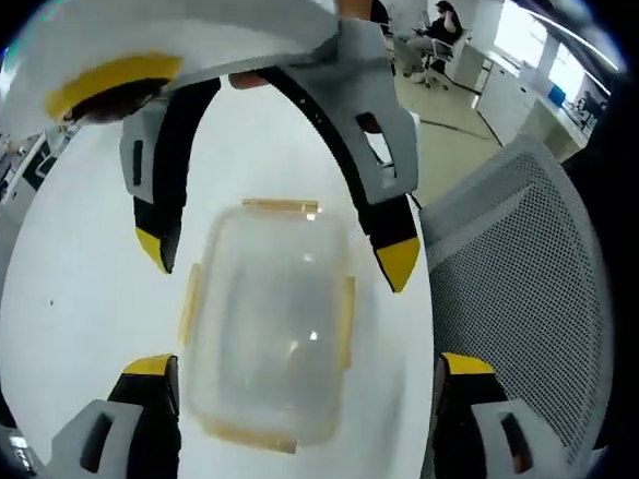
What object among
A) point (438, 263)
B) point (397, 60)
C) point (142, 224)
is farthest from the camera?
point (397, 60)

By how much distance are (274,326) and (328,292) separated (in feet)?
0.196

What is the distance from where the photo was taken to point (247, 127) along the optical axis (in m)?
0.341

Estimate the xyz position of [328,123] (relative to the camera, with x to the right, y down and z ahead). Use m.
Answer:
(0.003, -0.038, 0.069)

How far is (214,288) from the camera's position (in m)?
0.214

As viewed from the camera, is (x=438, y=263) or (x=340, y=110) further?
(x=438, y=263)

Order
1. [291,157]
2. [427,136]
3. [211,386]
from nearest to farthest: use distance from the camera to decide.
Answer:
[211,386]
[291,157]
[427,136]

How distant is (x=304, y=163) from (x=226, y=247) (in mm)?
148

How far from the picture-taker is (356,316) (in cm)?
20.5

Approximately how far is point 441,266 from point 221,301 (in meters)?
0.247

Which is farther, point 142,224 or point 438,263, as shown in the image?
point 438,263

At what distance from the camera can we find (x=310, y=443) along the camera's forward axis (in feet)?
0.477

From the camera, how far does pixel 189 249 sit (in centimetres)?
23.4

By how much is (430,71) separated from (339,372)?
330.7 cm

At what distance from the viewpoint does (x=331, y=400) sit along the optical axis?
0.548 feet

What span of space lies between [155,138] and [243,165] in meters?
0.238

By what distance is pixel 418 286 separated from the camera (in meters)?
0.221

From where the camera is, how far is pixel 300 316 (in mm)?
204

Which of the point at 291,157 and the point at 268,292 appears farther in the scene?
the point at 291,157

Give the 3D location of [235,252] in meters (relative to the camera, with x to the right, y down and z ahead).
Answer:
(-0.089, 0.013, 0.234)

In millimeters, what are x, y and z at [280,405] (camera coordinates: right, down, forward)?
(-35, 145, 164)

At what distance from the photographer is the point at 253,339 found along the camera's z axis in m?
0.192

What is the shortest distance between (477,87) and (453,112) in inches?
40.80
